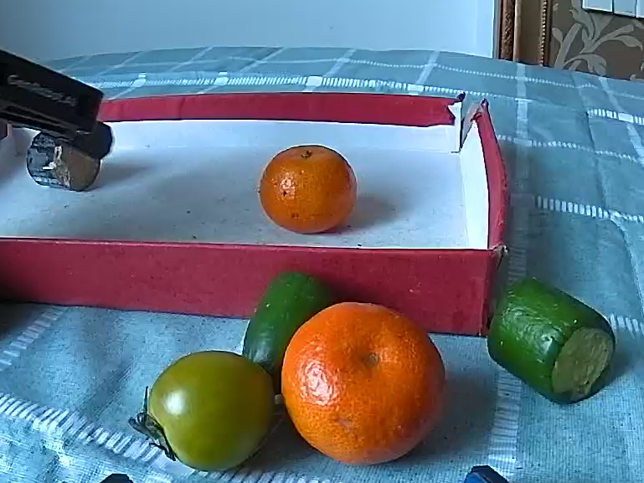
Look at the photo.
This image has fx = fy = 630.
Which direction, right or left as seen in the image, should the green tomato at [207, 413] be nudged to get it farther from the orange at [365, 378]?
Answer: left
To line the green tomato at [207, 413] up horizontally with the orange at [365, 378] in the image, which way should it slide, left or right?
Answer: right
